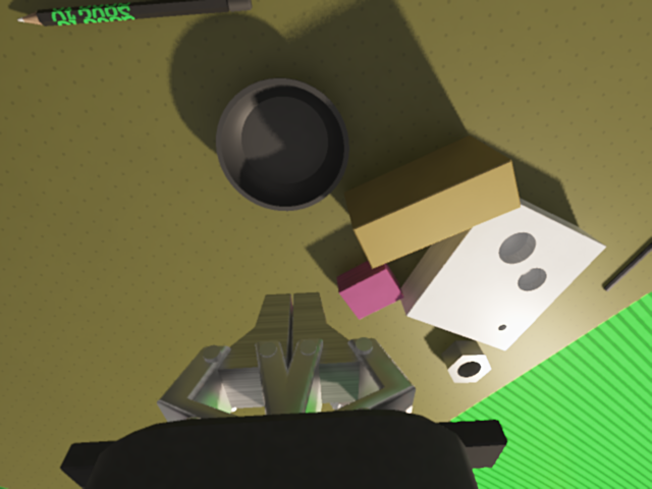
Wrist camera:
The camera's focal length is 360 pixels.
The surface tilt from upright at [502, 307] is 90 degrees.
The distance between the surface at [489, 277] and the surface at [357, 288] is 4.2 inches.
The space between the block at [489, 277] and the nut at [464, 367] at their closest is 0.8 inches.
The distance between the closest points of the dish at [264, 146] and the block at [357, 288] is 3.1 inches.
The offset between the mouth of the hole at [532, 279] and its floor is 0.3 inches.
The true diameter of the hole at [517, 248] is 1.1 inches.
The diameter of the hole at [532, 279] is 0.9 inches.
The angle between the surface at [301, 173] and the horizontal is 0 degrees.
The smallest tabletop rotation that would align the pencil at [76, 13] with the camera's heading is 89 degrees.
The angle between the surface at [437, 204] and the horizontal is 0 degrees.
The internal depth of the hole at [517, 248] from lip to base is 0.5 inches.
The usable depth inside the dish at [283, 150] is 0.8 inches.
